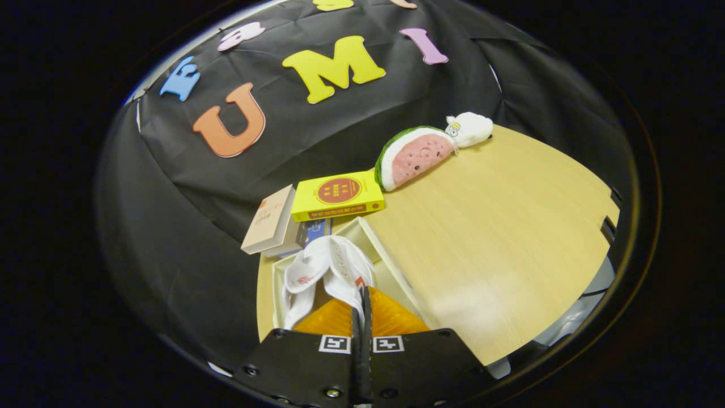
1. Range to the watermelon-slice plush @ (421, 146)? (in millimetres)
495 millimetres
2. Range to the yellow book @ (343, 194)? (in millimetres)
527 millimetres
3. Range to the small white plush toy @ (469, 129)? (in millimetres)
494 millimetres
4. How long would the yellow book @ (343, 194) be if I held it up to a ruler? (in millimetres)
265 millimetres
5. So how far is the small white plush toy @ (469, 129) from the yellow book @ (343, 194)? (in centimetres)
49.0 centimetres
